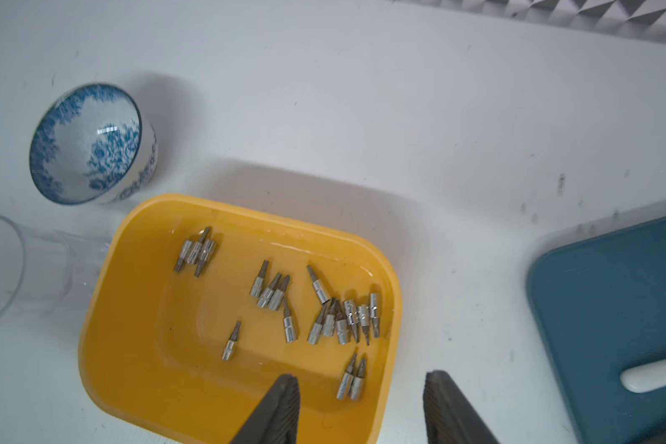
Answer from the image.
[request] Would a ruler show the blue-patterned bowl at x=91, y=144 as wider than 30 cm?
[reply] No.
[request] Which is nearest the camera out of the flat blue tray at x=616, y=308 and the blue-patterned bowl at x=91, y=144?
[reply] The flat blue tray.
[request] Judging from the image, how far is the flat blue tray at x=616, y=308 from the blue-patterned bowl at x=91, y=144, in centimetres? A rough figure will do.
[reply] 54 cm.
